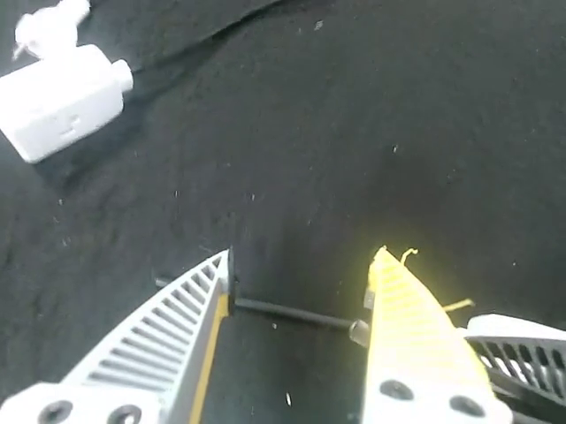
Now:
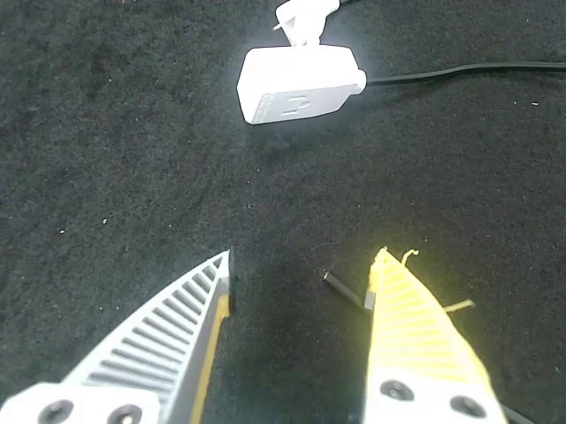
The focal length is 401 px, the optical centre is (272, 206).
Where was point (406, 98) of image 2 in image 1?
[189, 70]
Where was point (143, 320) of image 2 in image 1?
on the gripper
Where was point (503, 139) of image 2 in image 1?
[296, 70]
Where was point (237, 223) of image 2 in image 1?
[56, 265]
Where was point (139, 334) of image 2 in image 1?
on the gripper
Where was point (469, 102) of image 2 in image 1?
[253, 49]
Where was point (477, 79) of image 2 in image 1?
[253, 24]
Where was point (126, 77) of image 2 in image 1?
out of view
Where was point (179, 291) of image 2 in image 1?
on the gripper
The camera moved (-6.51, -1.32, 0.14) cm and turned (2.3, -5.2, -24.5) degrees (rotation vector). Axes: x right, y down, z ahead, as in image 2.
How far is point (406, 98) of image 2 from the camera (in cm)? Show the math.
Match in image 1: (189, 70)
Lens distortion: small
Corrected for the turn = (189, 70) rotated by (-2.3, 5.2, 24.5) degrees = (285, 74)
Shift in x = 285 − 406 = -121 px
Pixels from centre = 285 − 272 = 13 px
Depth = (focal length × move right − pixels from centre × move ahead) / shift = (401 × (-6.51) − 13 × 0.14) / (-121) = (-2610.51 − 1.82) / (-121) = -2612.33 / (-121) = 21.6 cm
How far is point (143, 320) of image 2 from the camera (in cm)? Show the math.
Match in image 1: it moves with the camera, so can't triangulate
Estimated depth ≈ 9.3 cm
